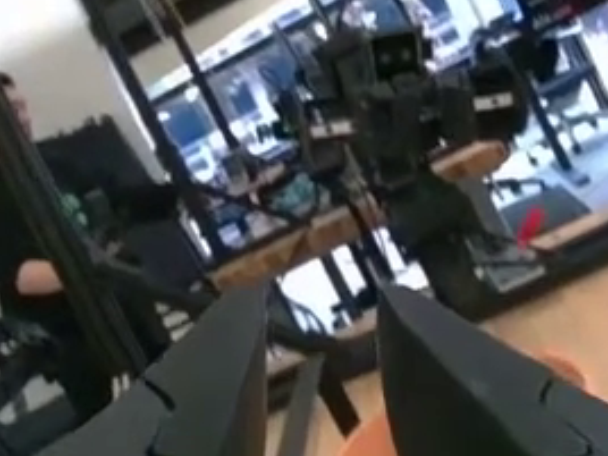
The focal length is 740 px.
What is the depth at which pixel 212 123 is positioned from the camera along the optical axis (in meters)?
4.128

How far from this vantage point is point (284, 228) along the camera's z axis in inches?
78.60

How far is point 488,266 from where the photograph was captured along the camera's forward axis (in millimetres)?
790

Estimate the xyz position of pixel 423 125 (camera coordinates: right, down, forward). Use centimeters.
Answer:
(9.4, -8.2, 59.5)

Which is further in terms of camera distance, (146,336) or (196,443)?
(146,336)

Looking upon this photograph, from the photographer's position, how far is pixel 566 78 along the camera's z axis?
4443 mm

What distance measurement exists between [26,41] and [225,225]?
2.651 metres

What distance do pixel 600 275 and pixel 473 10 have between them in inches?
154.16

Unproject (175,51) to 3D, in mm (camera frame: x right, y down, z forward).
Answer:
(-748, -1028, 4226)

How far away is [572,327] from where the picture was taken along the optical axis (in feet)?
2.168

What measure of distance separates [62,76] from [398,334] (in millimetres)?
4430

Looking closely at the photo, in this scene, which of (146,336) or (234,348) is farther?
(146,336)

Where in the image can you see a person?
(14,214)

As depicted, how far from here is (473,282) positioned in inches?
30.57

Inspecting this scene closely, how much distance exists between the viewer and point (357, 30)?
2.084 ft

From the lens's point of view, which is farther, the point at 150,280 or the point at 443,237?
the point at 150,280

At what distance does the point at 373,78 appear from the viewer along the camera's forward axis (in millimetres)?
629
